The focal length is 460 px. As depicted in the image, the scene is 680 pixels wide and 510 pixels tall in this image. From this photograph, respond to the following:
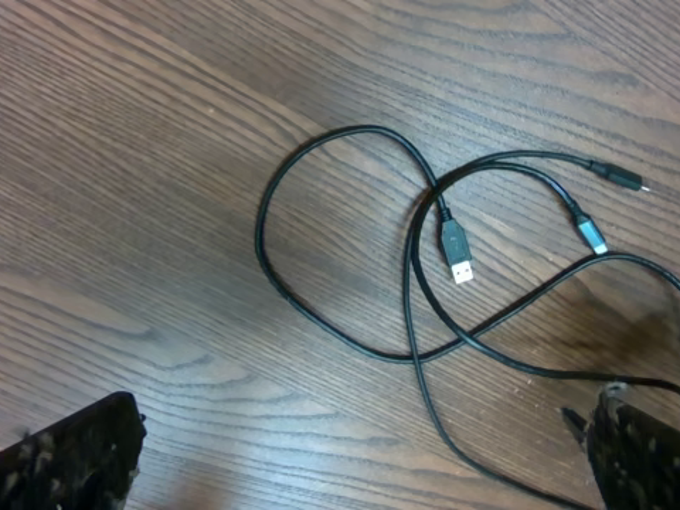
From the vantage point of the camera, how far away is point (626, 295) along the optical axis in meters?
0.301

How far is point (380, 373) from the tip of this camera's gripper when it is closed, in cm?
21.9

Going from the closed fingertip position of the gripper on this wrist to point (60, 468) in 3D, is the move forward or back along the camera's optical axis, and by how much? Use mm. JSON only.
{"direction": "back", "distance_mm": 20}

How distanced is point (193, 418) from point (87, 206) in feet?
0.495

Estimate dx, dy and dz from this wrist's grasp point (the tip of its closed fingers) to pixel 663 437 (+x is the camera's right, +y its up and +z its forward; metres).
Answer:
(0.047, 0.005, -0.025)

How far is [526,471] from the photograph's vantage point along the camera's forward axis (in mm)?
327

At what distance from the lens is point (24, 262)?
0.289 m

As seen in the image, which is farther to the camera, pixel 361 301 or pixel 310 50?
pixel 361 301

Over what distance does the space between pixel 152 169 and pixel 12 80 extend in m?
0.087

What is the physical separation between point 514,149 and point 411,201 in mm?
72

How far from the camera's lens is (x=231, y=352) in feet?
0.995

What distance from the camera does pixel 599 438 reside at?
0.287ft

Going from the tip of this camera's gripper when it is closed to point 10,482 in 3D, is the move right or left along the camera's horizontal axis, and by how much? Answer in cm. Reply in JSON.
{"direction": "left", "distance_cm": 5.0}

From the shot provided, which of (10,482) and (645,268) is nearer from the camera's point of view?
(10,482)

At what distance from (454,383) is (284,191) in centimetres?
17.1

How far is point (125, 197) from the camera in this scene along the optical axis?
282 mm

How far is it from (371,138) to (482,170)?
0.072 metres

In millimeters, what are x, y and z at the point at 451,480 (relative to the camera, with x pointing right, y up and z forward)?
(81, -164, 327)

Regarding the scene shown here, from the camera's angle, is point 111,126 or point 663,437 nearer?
point 663,437

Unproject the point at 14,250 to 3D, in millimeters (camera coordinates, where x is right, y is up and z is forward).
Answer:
(-195, 3, 287)

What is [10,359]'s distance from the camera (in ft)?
0.989

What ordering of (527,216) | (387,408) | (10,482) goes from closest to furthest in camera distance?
(10,482) → (527,216) → (387,408)

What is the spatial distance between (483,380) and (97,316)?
10.07 inches

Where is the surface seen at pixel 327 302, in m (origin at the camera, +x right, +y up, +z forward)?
(-0.007, -0.030, 0.298)

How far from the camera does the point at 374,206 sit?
0.286 metres

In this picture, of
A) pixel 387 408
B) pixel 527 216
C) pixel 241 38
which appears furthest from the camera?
pixel 387 408

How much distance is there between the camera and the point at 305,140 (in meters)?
0.277
